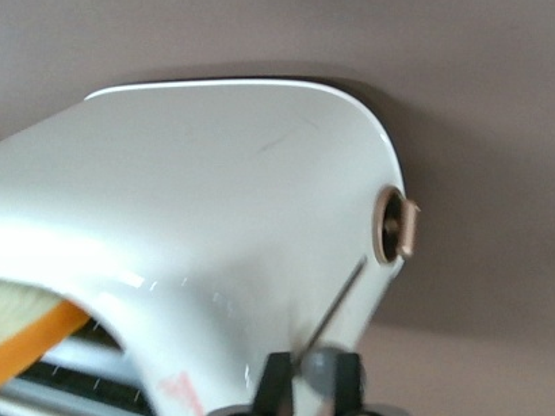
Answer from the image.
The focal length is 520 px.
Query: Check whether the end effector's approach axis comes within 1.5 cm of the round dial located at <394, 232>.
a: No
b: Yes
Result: a
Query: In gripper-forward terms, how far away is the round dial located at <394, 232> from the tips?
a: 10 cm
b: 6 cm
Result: a
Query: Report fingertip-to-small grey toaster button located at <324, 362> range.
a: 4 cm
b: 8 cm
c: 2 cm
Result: c
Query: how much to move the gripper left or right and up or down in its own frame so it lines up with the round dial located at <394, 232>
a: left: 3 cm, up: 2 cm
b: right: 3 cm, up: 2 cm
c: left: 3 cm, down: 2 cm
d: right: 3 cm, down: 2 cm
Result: b
